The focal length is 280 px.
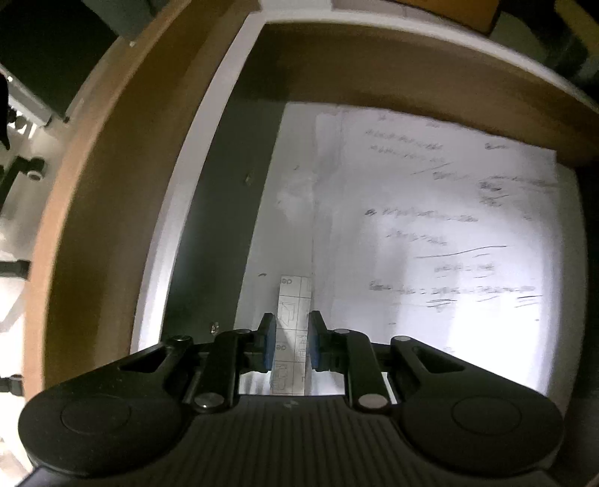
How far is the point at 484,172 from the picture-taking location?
0.676ft

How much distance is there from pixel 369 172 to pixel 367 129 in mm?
47

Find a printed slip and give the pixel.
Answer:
(294, 300)

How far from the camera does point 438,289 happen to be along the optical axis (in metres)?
0.20

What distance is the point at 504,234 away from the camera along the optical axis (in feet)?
0.64

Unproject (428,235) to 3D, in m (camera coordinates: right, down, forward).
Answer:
(0.106, -0.016, 0.204)

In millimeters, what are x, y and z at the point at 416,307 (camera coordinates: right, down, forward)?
(92, 40, 195)

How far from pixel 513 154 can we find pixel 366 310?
22.3 cm

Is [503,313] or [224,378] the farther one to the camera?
[503,313]

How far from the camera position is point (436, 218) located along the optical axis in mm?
206

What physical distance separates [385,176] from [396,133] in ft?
0.16

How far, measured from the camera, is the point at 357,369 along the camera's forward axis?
0.07 metres

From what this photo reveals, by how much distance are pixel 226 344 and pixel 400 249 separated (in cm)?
16.3

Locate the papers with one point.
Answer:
(431, 232)

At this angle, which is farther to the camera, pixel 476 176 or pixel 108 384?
pixel 476 176

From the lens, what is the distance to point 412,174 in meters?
0.22

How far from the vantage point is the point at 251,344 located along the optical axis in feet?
0.31

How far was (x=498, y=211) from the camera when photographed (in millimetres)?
198

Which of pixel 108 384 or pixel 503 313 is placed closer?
pixel 108 384
